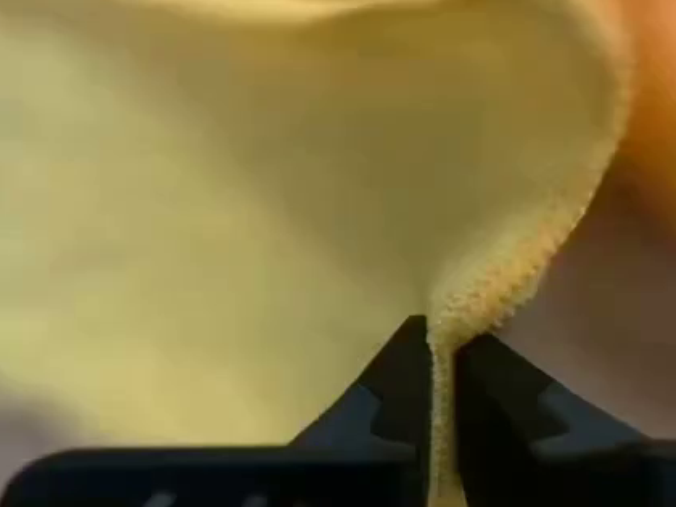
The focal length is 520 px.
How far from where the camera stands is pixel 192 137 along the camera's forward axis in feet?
0.480

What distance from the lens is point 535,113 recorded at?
0.108m

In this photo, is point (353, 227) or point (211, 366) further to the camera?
point (211, 366)

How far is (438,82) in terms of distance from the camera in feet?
0.386

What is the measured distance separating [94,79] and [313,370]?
10.5cm

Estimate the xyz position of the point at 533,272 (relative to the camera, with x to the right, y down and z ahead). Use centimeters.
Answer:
(4.2, 0.4, 10.8)

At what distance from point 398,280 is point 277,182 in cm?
4.1

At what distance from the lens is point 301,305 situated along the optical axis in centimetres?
13.8

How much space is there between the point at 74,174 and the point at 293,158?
0.239 feet

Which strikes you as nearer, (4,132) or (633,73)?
(633,73)

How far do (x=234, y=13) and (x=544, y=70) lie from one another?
0.257 ft

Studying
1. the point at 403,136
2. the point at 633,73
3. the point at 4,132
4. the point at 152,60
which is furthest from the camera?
the point at 4,132

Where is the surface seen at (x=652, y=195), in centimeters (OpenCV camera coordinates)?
(6.4, -1.2, 9.9)

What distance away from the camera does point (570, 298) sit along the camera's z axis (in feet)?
0.360

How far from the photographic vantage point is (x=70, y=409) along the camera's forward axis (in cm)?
17.3

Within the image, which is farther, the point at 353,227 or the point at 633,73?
the point at 353,227

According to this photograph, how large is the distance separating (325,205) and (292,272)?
0.066 feet

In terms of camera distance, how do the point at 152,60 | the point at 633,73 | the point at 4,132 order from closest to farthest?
1. the point at 633,73
2. the point at 152,60
3. the point at 4,132

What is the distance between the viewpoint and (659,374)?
0.339 feet

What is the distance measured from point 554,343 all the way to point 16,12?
7.09 inches

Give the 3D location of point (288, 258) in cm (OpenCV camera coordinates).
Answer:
(-1.2, 0.1, 13.8)

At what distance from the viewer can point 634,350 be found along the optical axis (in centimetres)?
10.5

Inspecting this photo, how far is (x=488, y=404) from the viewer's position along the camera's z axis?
7.1 cm
